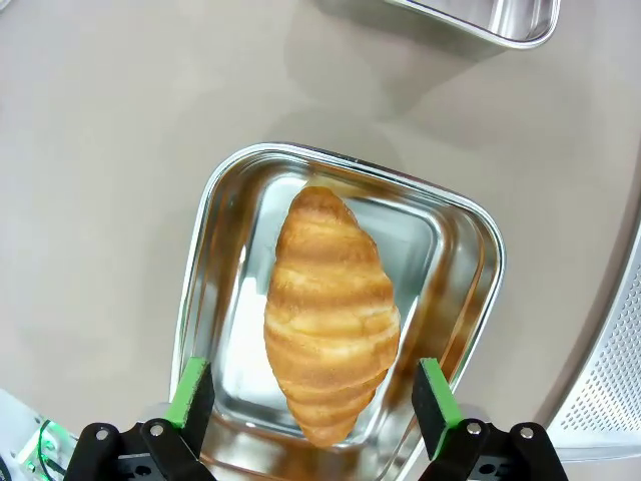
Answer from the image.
Query: Judging by the image, how wide do you think the bread is (m)?
Result: Maybe 0.064m.
Query: Range to the perforated tray at column 595, row 425 (m)?
Result: Roughly 0.224m.
